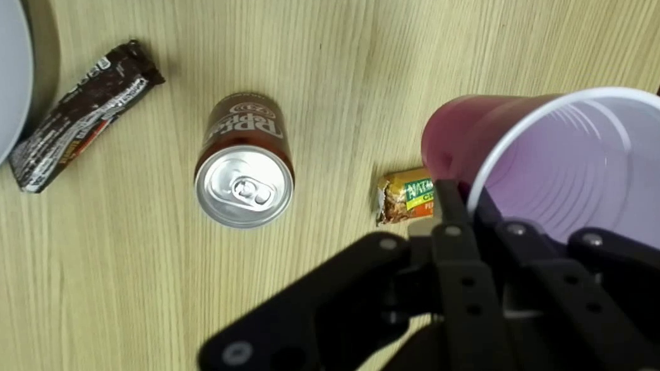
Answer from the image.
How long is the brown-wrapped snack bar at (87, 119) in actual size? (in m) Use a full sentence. At full length, the brown-wrapped snack bar at (87, 119) measures close to 0.125 m.
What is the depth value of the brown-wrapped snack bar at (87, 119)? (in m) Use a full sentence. From where the picture was taken, the brown-wrapped snack bar at (87, 119) is about 0.320 m away.
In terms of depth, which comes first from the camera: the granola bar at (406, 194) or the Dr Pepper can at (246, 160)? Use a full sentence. Of the granola bar at (406, 194) and the Dr Pepper can at (246, 160), the camera is closer to the Dr Pepper can.
